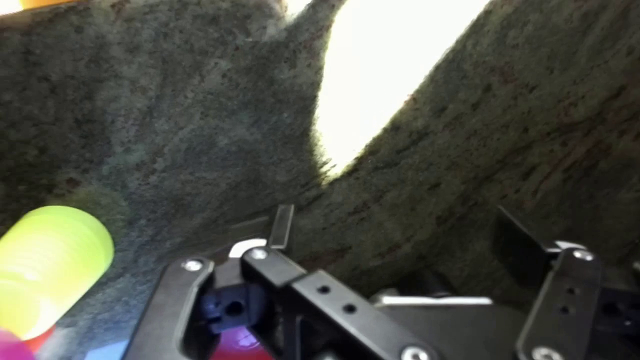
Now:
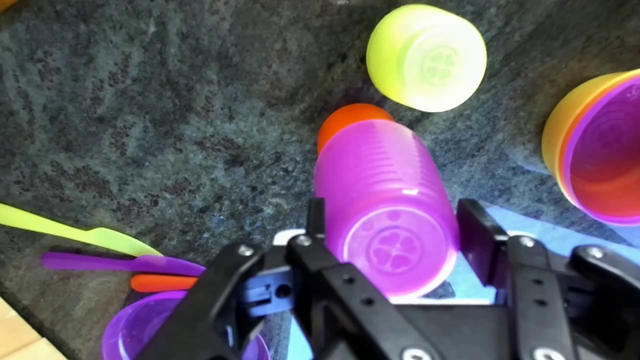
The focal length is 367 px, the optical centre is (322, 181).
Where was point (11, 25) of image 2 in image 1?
out of view
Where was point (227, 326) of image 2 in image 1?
on the gripper
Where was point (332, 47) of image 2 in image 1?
out of view
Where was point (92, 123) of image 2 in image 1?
out of view
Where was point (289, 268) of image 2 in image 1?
on the gripper
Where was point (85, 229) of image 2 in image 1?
out of view
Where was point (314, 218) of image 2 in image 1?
on the gripper
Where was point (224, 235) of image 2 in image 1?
out of view
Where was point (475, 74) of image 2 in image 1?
[42, 317]
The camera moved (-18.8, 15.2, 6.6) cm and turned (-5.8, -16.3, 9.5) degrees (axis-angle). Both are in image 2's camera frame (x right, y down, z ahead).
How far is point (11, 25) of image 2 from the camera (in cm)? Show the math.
Match in image 1: out of view, so can't triangulate
Estimated depth: about 29.6 cm
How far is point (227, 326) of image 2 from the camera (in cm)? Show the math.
Match in image 1: it moves with the camera, so can't triangulate
Estimated depth: about 9.1 cm
